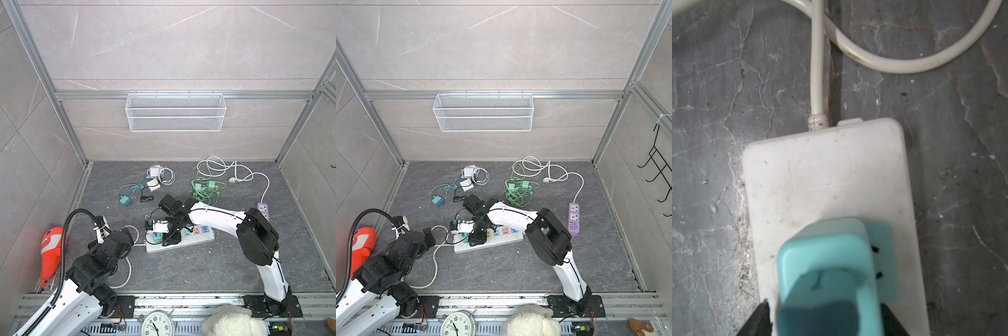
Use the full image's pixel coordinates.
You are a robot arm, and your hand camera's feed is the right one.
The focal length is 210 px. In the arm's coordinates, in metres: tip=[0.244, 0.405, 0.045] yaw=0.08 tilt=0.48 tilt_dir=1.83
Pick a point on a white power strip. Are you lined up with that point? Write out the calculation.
White power strip: pixel (828, 171)
Going straight down, the gripper lands at: (826, 280)
Error right in the image: about 0.004 m
Error up in the image: about 0.059 m
Image right, in the arm's axes = (cos(yaw), sin(yaw)) = (cos(0.08), sin(0.08)) = (0.997, 0.080)
Image up, in the arm's axes = (-sin(yaw), cos(yaw)) = (-0.080, 0.997)
Move = error right * image right + error up * image up = 0.004 * (0.997, 0.080) + 0.059 * (-0.080, 0.997) = (-0.001, 0.059) m
Target = tip + move = (0.244, 0.405) + (-0.001, 0.059) = (0.243, 0.464) m
Length of the move = sqrt((-0.001)^2 + 0.059^2) = 0.059 m
Lined up (within 0.02 m)? 0.059 >= 0.02, so no
